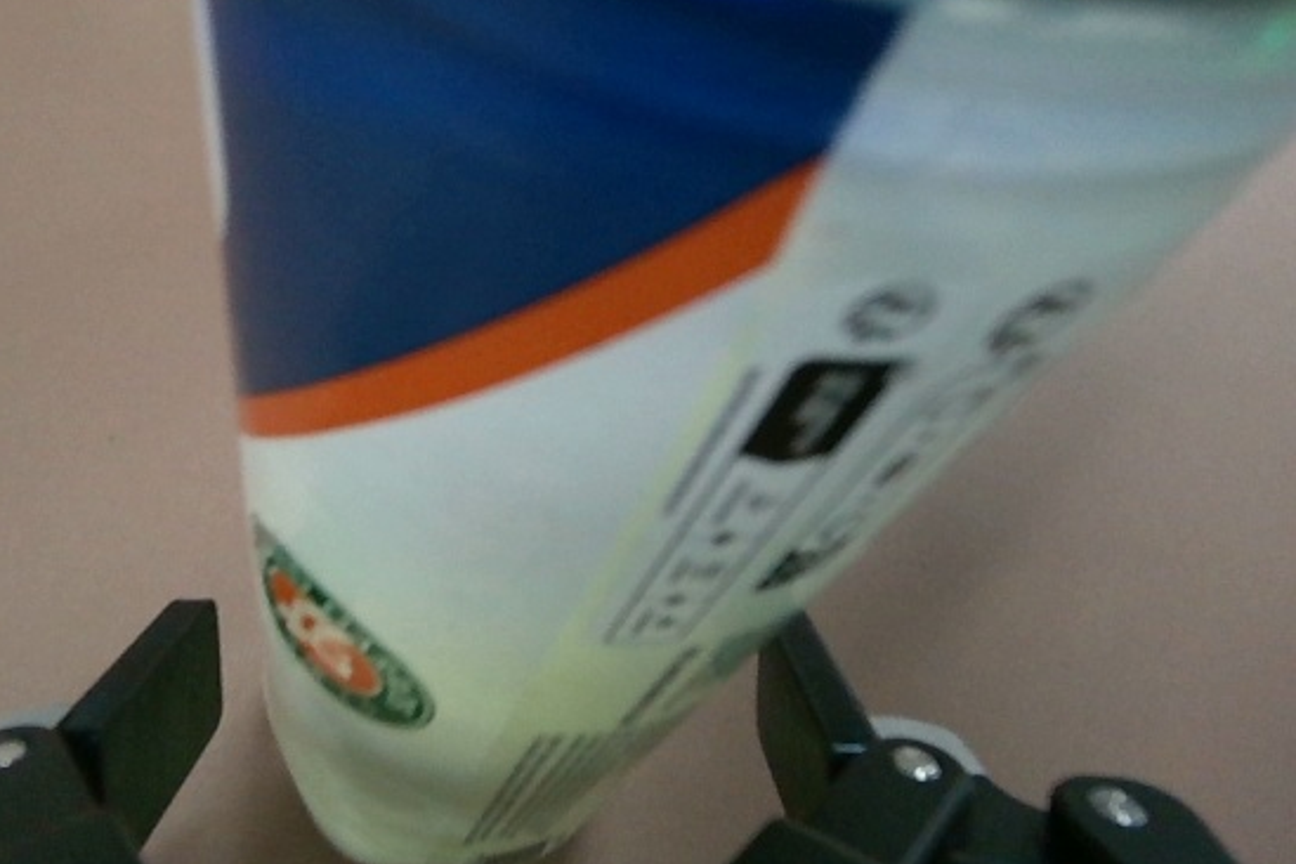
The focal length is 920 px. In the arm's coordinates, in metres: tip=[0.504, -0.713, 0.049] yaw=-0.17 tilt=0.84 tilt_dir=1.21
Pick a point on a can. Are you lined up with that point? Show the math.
Can: pixel (541, 331)
Going straight down, the gripper lands at: (490, 660)
Gap right in the image ≈ -0.012 m, after correcting for the viewing angle (in raw pixels, the point is right of the landing spot)
Gap up in the image ≈ -0.012 m, after correcting for the viewing angle (in raw pixels, the point is above the landing spot)
Image right, in the arm's axes = (cos(yaw), sin(yaw)) = (cos(-0.17), sin(-0.17)) = (0.986, -0.169)
Image up, in the arm's axes = (-sin(yaw), cos(yaw)) = (0.169, 0.986)
Move = gap right × image right + gap up × image up = -0.012 × (0.986, -0.169) + (-0.012) × (0.169, 0.986) = (-0.014, -0.010) m
New position = tip + move = (0.504, -0.713) + (-0.014, -0.010) = (0.490, -0.723) m
Distance to move = √((-0.014)² + (-0.010)²) = 0.017 m
Lined up (within 0.02 m)? 0.017 < 0.02, so yes
